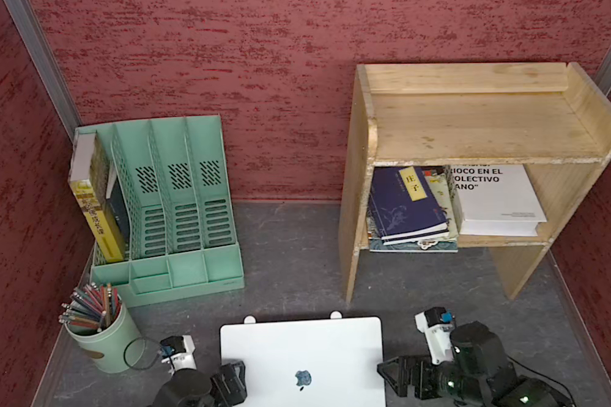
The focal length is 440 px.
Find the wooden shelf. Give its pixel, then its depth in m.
(564, 127), 0.758 m
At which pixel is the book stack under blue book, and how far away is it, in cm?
(449, 244), 86.3 cm
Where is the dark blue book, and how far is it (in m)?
(405, 208), 0.888 m
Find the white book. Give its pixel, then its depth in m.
(492, 199), 0.894 m
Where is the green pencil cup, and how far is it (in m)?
(113, 348), 0.844 m
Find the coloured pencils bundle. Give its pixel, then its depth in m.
(90, 308), 0.865 m
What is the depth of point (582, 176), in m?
0.767
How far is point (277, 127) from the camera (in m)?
1.076
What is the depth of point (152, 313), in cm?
101.4
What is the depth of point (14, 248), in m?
0.884
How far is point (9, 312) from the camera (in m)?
0.850
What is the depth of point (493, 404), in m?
0.617
